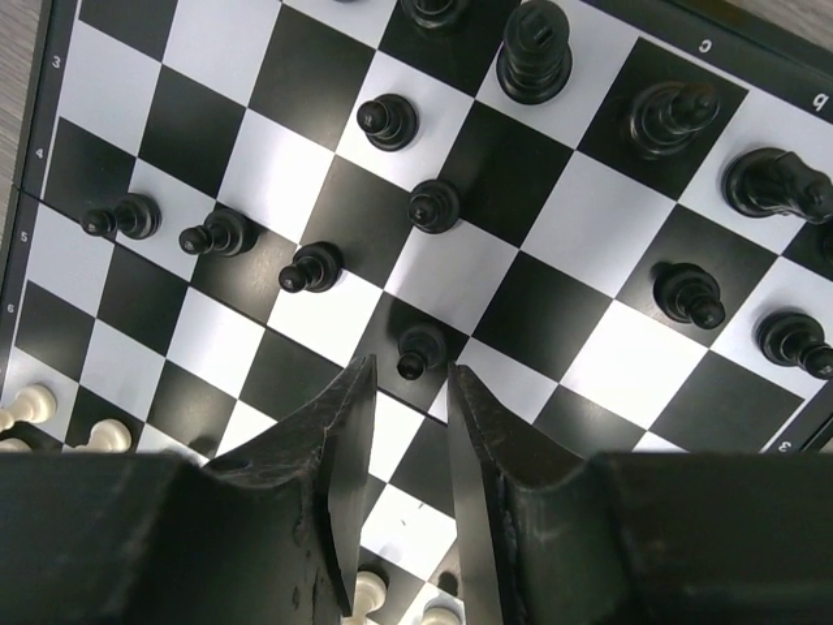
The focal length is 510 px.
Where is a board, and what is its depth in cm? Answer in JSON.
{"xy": [198, 104], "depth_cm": 15.9}
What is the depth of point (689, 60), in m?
0.13
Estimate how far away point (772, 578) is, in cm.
2.9
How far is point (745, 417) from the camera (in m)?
0.15
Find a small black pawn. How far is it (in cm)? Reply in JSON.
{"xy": [137, 215], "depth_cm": 16.5}
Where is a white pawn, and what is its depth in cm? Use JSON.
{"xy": [33, 404], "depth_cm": 20.0}
